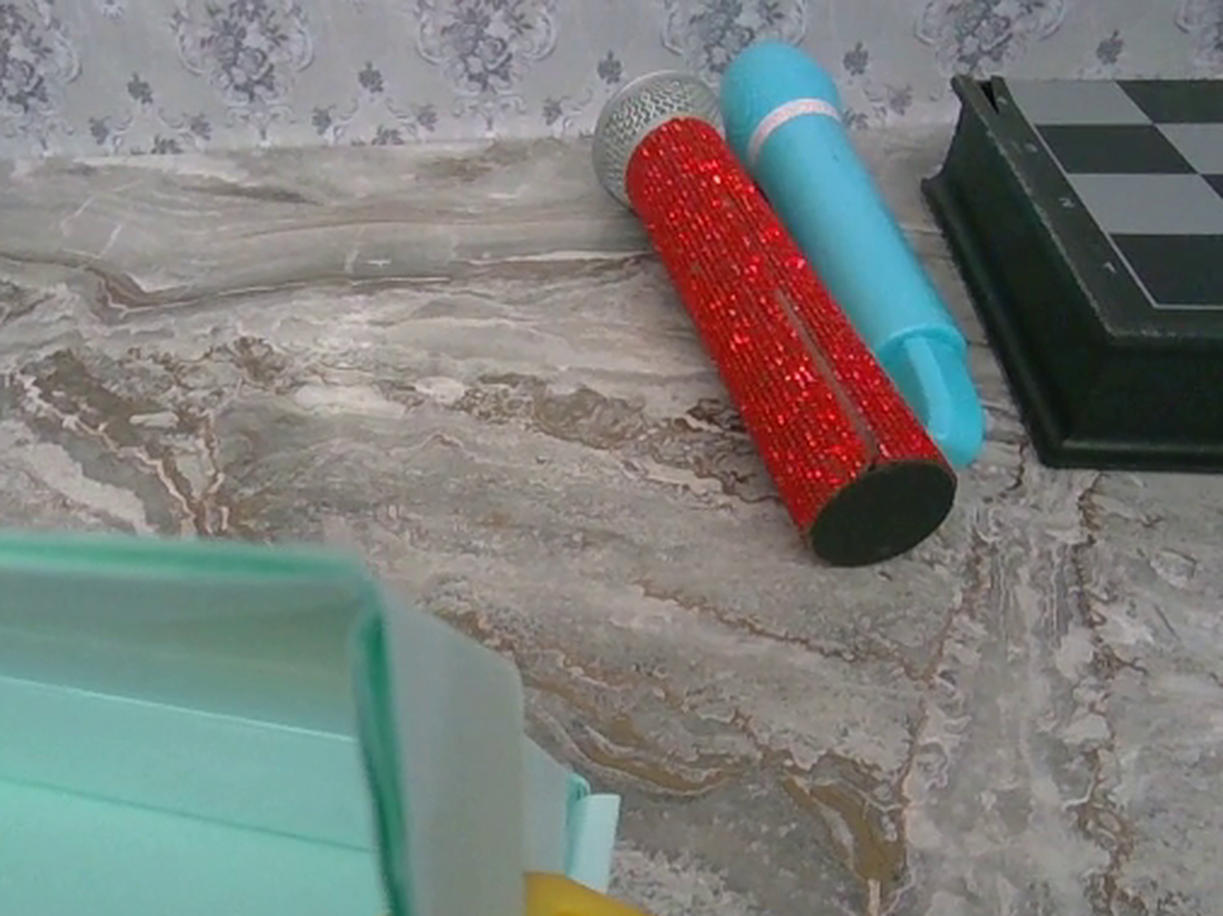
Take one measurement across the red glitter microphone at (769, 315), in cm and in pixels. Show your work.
Real size ≈ 3.5 cm
Edge pixels: (712, 352), (820, 284)
Apparent size = √((820 − 712)² + (352 − 284)²) = 128 px
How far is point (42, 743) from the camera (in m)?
0.20
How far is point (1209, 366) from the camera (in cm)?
24.2
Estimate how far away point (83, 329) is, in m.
0.35
